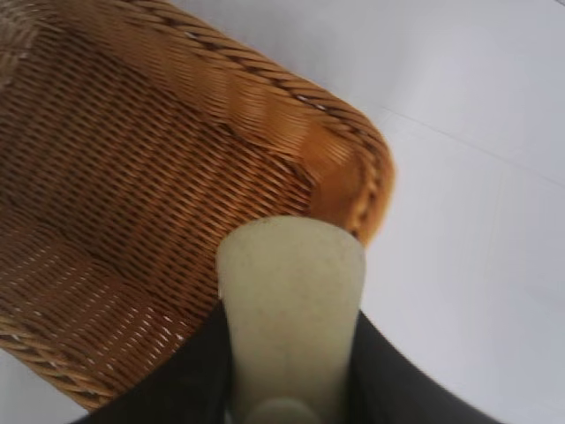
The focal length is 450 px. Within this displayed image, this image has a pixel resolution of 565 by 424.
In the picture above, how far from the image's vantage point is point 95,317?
25.3 centimetres

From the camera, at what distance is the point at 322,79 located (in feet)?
0.990

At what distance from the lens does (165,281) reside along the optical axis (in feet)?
0.956

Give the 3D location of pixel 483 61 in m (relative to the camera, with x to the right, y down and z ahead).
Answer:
(0.131, -0.094, 0.304)

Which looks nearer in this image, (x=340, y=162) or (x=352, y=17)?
(x=340, y=162)

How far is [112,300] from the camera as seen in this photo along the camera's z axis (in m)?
0.270

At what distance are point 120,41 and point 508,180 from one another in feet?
0.847

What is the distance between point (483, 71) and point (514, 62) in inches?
0.84

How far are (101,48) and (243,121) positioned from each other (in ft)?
0.364

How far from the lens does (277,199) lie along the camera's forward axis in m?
0.294

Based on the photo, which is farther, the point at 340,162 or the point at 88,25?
the point at 88,25

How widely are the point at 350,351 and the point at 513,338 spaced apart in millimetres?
248

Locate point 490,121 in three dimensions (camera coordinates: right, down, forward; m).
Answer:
(0.135, -0.053, 0.301)

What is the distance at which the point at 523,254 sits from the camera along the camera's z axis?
0.967 feet

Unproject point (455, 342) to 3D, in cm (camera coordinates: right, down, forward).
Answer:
(10.8, 8.9, 29.0)

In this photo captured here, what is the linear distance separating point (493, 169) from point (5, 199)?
12.53 inches

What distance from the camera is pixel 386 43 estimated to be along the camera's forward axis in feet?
0.999

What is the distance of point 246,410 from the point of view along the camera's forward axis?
82 mm

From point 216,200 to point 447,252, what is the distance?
0.503ft

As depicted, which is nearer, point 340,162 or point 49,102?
point 340,162

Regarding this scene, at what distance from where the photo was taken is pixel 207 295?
11.43 inches
